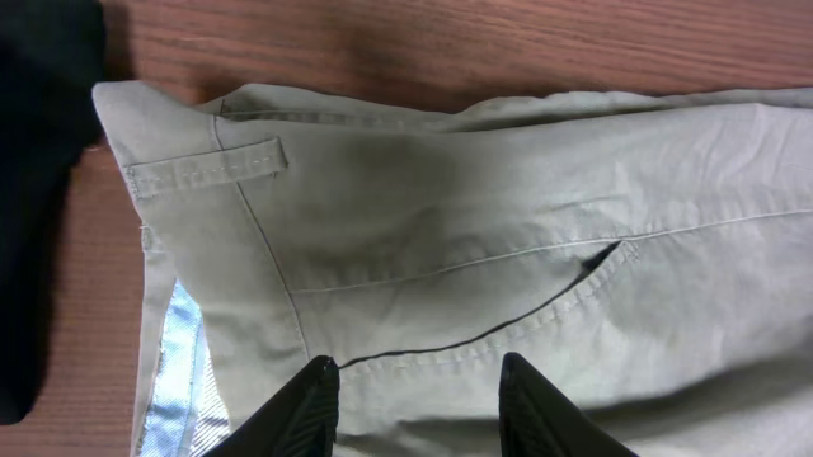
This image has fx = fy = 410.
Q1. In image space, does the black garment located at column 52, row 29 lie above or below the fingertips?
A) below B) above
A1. B) above

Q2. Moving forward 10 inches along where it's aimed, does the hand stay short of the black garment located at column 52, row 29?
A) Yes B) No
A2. B) No

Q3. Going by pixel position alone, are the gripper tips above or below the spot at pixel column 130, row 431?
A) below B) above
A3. B) above

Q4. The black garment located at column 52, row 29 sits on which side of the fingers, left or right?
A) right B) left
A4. B) left

